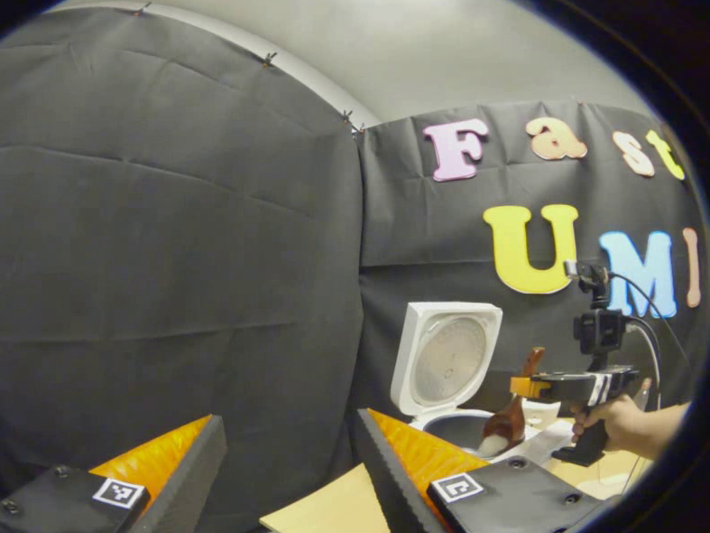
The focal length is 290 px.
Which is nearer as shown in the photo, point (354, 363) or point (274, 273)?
point (274, 273)

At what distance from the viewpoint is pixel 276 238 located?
2.799ft

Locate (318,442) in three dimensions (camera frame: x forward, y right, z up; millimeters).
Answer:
(952, -105, -793)

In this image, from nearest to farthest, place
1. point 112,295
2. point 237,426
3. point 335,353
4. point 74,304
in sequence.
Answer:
1. point 74,304
2. point 112,295
3. point 237,426
4. point 335,353

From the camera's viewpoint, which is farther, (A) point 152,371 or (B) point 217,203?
(B) point 217,203

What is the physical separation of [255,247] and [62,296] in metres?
0.530

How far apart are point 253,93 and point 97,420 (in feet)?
3.850

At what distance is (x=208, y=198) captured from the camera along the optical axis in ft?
2.076

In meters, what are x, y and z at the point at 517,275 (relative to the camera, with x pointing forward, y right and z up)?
(0.897, 0.575, -0.022)

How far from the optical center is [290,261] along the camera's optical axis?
0.899 m

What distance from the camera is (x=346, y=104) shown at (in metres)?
2.538

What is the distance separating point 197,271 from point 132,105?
507 mm

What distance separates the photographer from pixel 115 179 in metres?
0.407

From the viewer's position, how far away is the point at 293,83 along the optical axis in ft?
3.377

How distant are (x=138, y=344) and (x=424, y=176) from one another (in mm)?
1242

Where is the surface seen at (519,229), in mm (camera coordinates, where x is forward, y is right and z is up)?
(913, 598, 158)

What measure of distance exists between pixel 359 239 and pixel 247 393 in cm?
88.2

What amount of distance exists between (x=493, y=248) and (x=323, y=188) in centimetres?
70.0

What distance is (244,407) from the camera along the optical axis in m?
0.680

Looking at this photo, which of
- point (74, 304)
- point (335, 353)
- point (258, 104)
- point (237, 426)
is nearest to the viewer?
point (74, 304)

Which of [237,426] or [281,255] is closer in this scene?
[237,426]

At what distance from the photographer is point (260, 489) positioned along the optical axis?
66.8cm

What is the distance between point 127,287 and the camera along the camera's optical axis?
1.435ft
